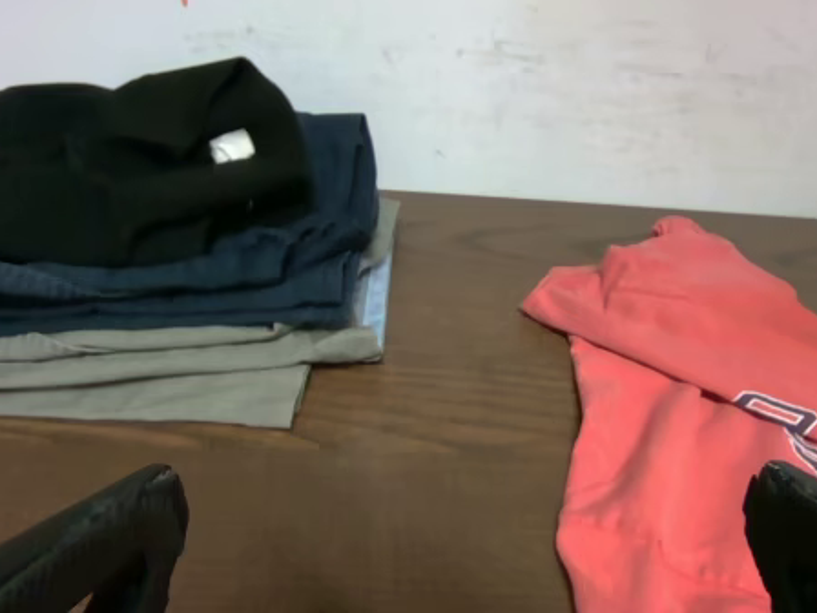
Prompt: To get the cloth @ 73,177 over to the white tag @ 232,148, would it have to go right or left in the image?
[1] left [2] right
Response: [2]

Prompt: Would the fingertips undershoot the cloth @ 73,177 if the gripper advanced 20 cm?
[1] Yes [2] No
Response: [1]

